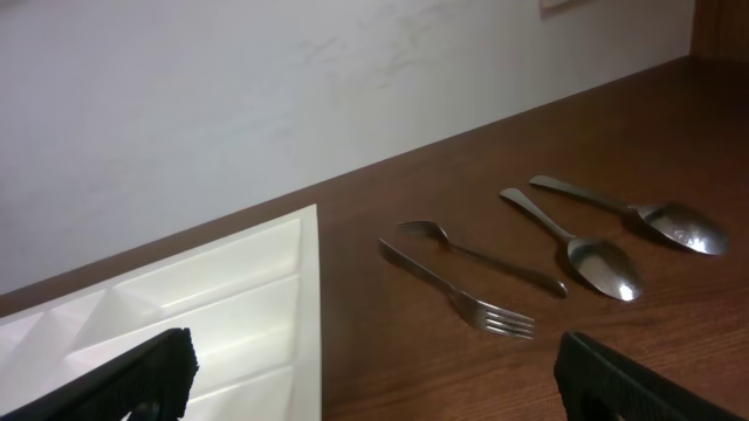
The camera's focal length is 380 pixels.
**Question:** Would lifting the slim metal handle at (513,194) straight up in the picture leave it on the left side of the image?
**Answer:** no

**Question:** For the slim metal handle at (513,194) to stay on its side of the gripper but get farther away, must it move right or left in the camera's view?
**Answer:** right

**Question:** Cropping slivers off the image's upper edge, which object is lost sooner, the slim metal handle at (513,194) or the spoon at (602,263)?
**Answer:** the slim metal handle

